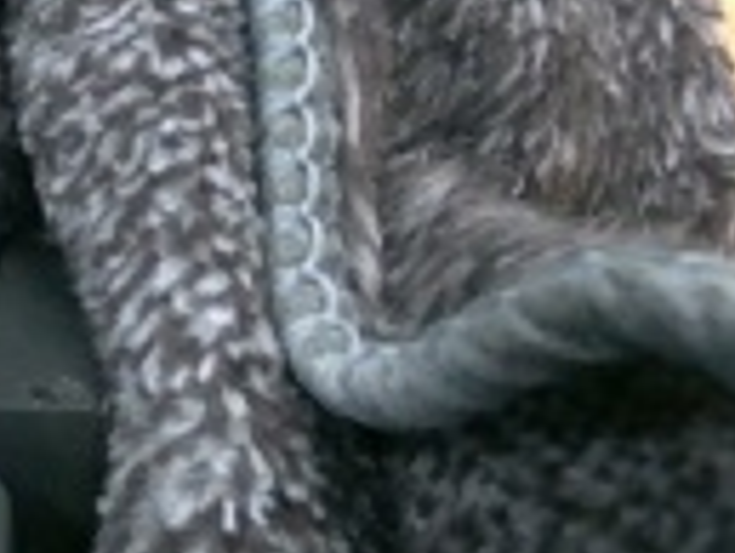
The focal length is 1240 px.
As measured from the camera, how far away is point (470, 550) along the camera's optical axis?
0.076m

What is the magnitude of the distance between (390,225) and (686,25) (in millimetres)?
30

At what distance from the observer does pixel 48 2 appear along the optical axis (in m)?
0.085

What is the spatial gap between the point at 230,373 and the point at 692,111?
42mm

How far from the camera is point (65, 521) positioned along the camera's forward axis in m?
0.078

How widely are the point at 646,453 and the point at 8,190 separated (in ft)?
0.162

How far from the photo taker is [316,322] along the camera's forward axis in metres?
0.079

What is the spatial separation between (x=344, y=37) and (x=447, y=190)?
1.3cm

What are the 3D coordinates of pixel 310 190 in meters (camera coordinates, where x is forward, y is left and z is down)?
(0.082, 0.004, -0.006)

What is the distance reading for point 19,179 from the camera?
3.62 inches

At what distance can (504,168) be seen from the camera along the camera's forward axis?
0.092 meters

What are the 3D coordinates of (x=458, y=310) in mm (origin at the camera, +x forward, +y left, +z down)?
(77, -5, 2)

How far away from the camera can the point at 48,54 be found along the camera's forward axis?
0.085m

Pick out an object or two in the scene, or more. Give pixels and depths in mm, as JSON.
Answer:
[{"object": "cloth", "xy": [418, 259], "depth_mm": 84}]

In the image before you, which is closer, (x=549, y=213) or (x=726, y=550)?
(x=726, y=550)

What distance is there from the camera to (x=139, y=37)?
0.083 m

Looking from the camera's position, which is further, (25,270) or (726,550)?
(25,270)
